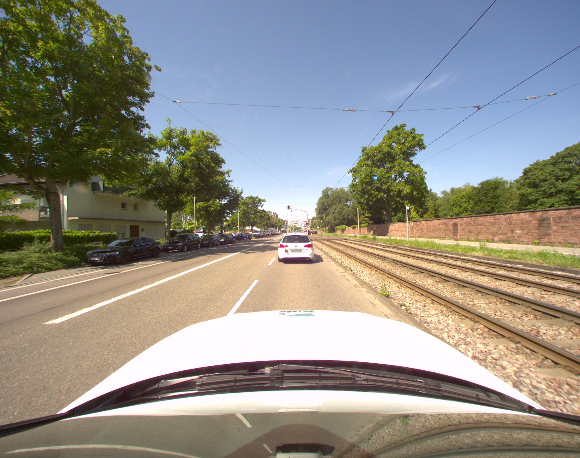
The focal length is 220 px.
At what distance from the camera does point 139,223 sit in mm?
27553

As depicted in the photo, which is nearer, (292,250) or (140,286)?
(140,286)

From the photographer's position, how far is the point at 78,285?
7050mm

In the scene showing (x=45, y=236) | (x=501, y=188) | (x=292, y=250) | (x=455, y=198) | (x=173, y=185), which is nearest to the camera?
(x=292, y=250)

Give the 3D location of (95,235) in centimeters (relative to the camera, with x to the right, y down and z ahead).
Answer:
(-1626, 63, 1779)

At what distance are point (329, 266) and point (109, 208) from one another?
2661 centimetres

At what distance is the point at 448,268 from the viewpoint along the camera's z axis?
8119 mm

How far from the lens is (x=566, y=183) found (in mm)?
40196

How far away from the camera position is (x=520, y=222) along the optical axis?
546 inches

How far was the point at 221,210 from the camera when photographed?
32.2m

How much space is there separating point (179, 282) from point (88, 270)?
7.63m

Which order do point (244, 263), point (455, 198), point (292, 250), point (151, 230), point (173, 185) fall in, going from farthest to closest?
point (455, 198)
point (151, 230)
point (173, 185)
point (244, 263)
point (292, 250)

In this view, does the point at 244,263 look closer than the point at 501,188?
Yes

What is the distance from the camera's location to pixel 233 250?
17.5m

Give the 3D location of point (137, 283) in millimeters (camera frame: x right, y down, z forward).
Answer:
(-4684, 1659, 6489)

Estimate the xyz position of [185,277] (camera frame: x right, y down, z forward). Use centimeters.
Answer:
(-362, 165, 725)

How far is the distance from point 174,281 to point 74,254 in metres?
10.00

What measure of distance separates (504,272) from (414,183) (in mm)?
27362

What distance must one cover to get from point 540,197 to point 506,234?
50.6 meters

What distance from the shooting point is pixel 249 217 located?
53.1 m

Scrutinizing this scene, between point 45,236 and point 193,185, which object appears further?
point 193,185

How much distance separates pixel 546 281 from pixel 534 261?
2402mm

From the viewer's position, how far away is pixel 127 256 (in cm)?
1257
